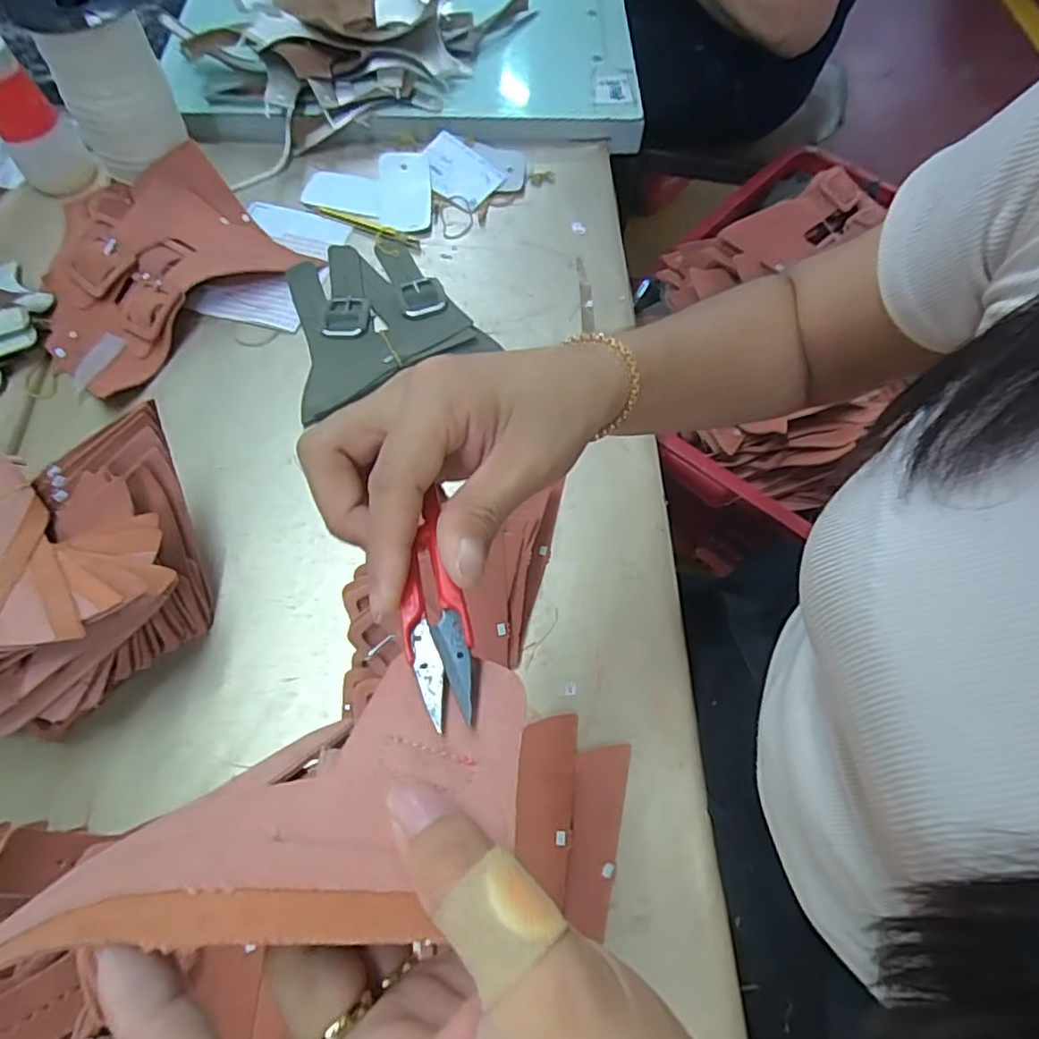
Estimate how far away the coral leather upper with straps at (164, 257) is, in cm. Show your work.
Endpoints: (45, 346), (237, 197)
Real size ≈ 22.1 cm
Size in the image = √((237 − 45)² + (346 − 197)²) = 243 px
Focal length ≈ 630 px
Depth = focal length × real size / size in the image = 630 × 22.1 / 243 = 57.3 cm
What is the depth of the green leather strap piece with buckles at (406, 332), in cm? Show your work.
Endpoints: (302, 424), (499, 345)
Real size ≈ 19.3 cm
Size in the image = √((499 − 302)² + (424 − 345)²) = 212 px
Depth = focal length × real size / size in the image = 630 × 19.3 / 212 = 57.4 cm
